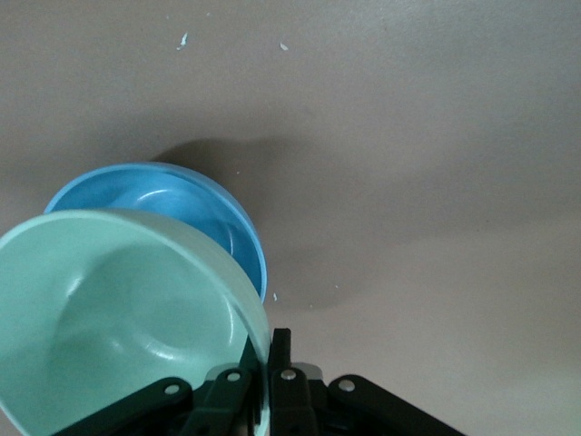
Checking: how far is the point at (x=477, y=346) from my camera right now?
29.1 centimetres.
Which is nearest the camera out of the point at (x=307, y=21) and the point at (x=362, y=213)?
The point at (x=307, y=21).
Is the point at (x=501, y=274) in front of the point at (x=189, y=253), as seen from the camera? True or false?
False.
